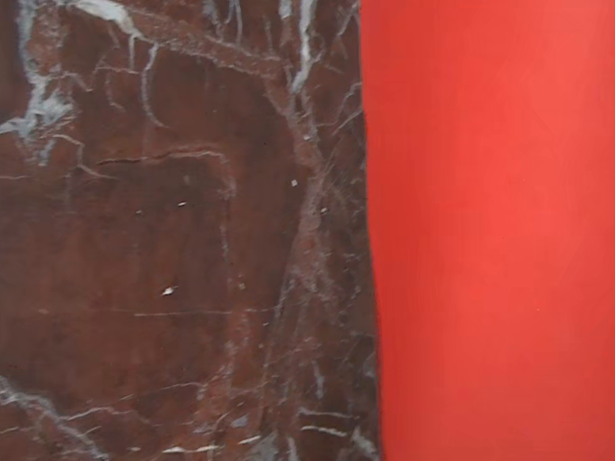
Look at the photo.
How far would I have to move to get from the point at (120, 139) to the point at (305, 93) in a straight line?
(A) 5 cm
(B) 7 cm
(C) 12 cm
(D) 19 cm
(C) 12 cm
depth from camera for the point at (124, 5)
(A) 30 cm
(B) 16 cm
(C) 56 cm
(A) 30 cm
Can you tell how far the point at (305, 93) is from the camera?
(A) 35 cm
(B) 17 cm
(A) 35 cm
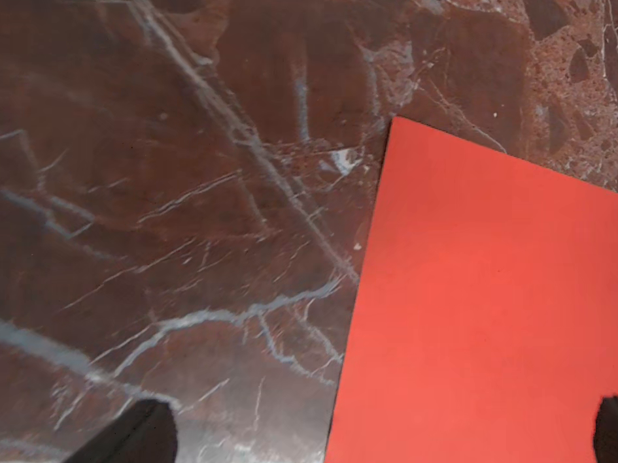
How far would I have to move to get from the point at (118, 170) to the paper located at (499, 324) in a straight line?
(A) 17 cm
(B) 8 cm
(A) 17 cm
depth from camera for the paper located at (499, 324)
(A) 10 cm
(B) 20 cm
(C) 3 cm
(D) 5 cm
(B) 20 cm
Can you tell how far the point at (615, 269) is from the camera?
(A) 22 cm
(B) 13 cm
(C) 35 cm
(A) 22 cm
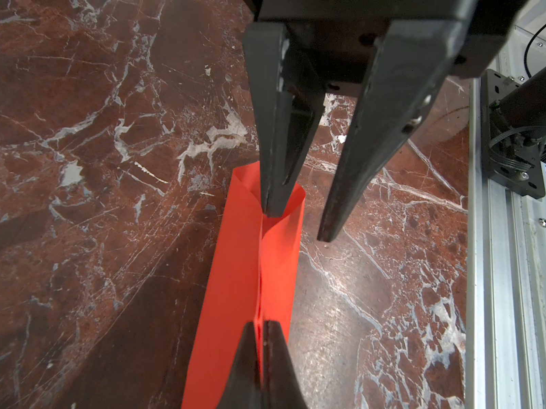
How far would I have to move to get from the point at (487, 277) to the point at (207, 277) in a straight line?
(A) 13 cm
(B) 25 cm
(B) 25 cm
depth from camera for the point at (325, 178)
(A) 42 cm
(B) 22 cm
(B) 22 cm
Can you tell how far the point at (121, 373) is from the camera?
(A) 6 cm
(B) 9 cm
(C) 13 cm
(C) 13 cm
